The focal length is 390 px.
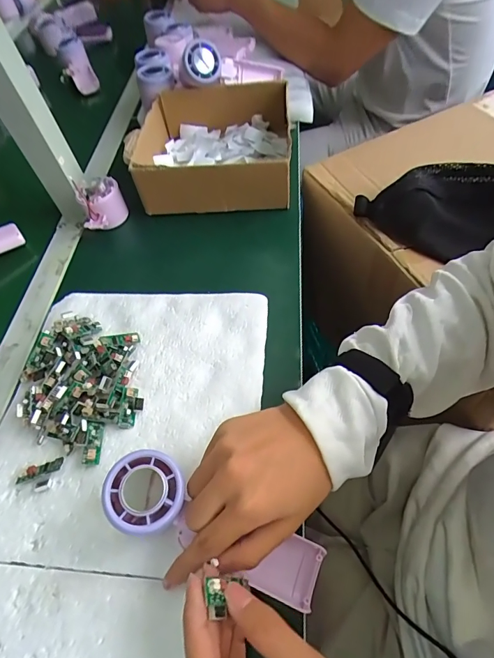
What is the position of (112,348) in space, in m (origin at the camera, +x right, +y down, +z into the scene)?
(-0.134, 0.019, 0.394)

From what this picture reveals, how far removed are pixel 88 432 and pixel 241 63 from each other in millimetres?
557

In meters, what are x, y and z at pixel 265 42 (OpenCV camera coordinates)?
(0.033, -0.513, 0.708)

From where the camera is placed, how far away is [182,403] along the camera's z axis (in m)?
0.37

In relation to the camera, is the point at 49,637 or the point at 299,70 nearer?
the point at 49,637

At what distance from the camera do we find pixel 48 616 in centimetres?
28.6

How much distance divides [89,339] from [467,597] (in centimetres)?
41.5

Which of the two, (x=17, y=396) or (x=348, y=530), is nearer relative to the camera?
(x=17, y=396)

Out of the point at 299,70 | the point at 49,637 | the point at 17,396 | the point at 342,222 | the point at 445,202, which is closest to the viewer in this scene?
the point at 49,637

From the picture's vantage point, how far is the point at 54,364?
0.40 metres

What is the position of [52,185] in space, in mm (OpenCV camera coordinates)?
(-256, -189, 519)

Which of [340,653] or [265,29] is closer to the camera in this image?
[340,653]

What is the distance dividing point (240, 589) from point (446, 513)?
0.22 m

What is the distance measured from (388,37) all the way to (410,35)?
0.03m

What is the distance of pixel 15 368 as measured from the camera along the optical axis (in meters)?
0.43

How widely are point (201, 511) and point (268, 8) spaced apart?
0.76 metres

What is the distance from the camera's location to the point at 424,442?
44.3 centimetres

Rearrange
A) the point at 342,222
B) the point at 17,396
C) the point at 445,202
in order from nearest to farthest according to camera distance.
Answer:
the point at 17,396 → the point at 445,202 → the point at 342,222

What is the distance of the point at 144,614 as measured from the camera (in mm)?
279

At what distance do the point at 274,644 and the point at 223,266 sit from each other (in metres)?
0.46

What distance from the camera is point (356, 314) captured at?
0.59 metres

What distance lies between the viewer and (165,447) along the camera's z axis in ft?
1.14

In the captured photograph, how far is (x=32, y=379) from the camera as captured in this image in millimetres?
393
